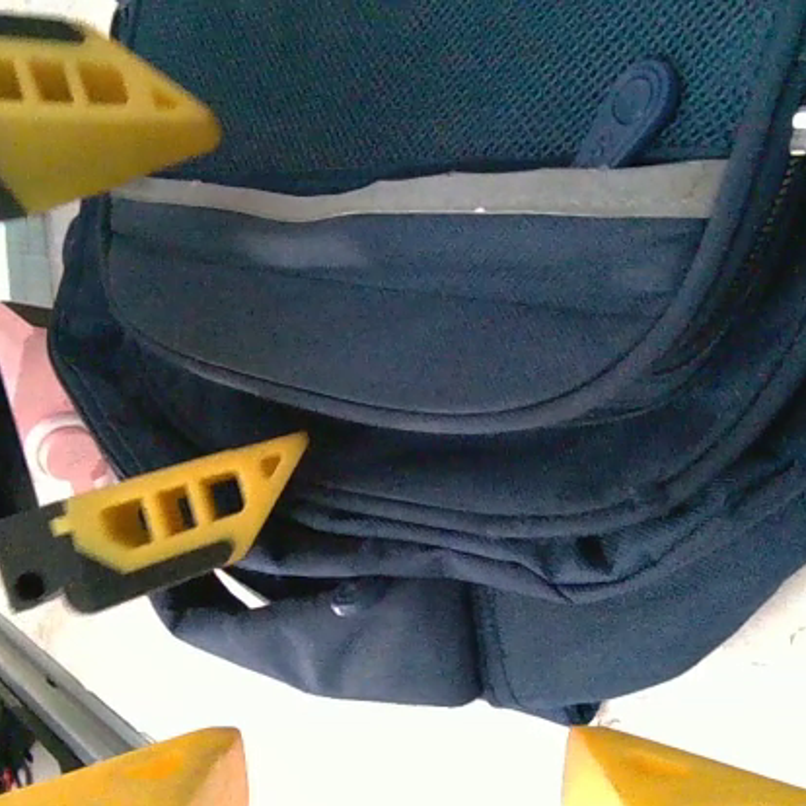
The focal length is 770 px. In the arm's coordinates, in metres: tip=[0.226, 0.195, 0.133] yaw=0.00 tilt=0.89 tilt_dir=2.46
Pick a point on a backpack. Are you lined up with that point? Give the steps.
Backpack: at (596, 388)
Spot straight below the gripper: (759, 643)
Offset right in the image ≈ -0.006 m
Offset up in the image ≈ 0.054 m
Image right, in the arm's axes = (cos(yaw), sin(yaw)) = (cos(0.00), sin(0.00)) = (1.000, 0.000)
Image up, in the arm's axes = (-sin(yaw), cos(yaw)) = (0.000, 1.000)
Move = offset right × image right + offset up × image up = -0.006 × (1.000, 0.000) + 0.054 × (0.000, 1.000) = (-0.006, 0.054) m
Target = tip + move = (0.226, 0.195) + (-0.006, 0.054) = (0.220, 0.249) m
Distance to move = √((-0.006)² + 0.054²) = 0.054 m
Lined up (within 0.02 m)? 0.054 ≥ 0.02, so no
